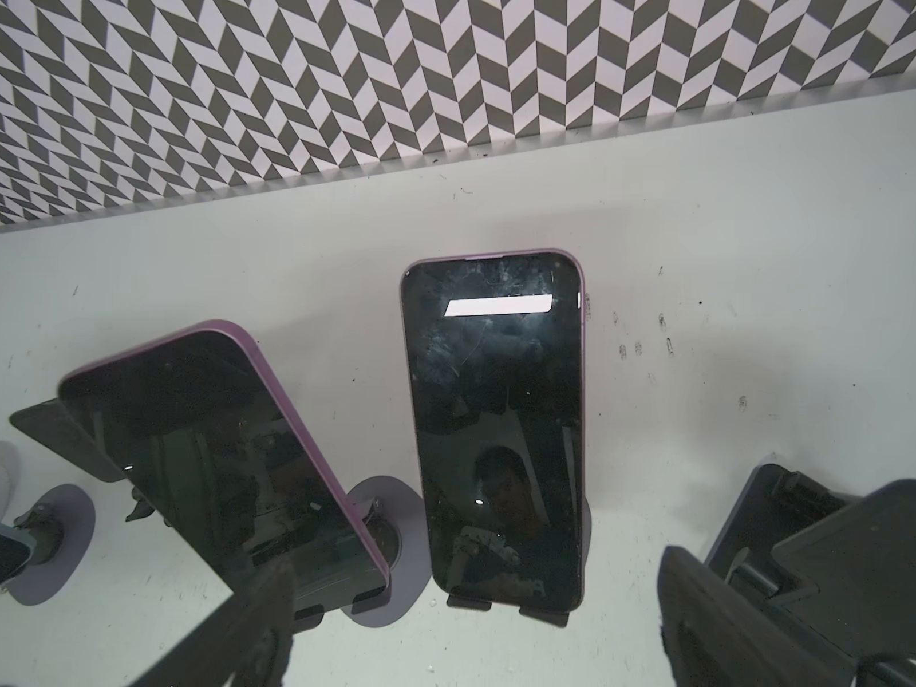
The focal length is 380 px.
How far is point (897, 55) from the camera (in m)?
0.294
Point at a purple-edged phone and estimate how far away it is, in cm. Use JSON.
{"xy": [185, 404], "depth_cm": 13.5}
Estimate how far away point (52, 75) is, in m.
0.350
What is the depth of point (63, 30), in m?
0.318
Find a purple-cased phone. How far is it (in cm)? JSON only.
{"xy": [215, 325], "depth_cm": 12.9}
